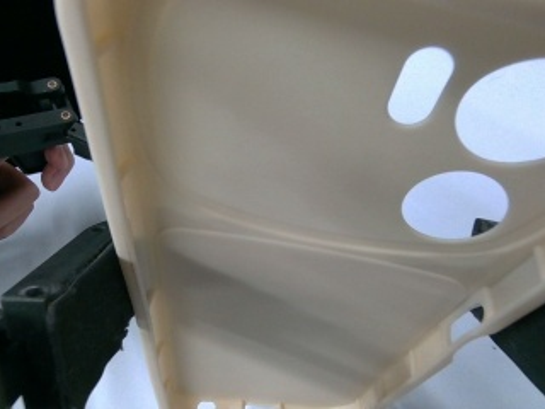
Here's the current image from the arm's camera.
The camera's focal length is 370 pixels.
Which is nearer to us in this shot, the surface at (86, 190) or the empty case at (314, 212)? Out of the surface at (86, 190) and the empty case at (314, 212), closest to the camera is the empty case at (314, 212).
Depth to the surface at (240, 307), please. The camera sees the surface at (240, 307) at a depth of 9.5 cm.
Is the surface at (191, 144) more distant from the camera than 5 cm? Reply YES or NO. YES
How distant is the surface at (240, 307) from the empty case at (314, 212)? The 3D distance between the empty case at (314, 212) and the surface at (240, 307) comes to 3.7 cm.
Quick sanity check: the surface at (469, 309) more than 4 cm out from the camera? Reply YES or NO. YES
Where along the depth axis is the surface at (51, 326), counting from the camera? From the viewpoint of this photo, the surface at (51, 326) is 5.7 cm away.
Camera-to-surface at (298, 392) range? The depth at the surface at (298, 392) is 14.1 cm.
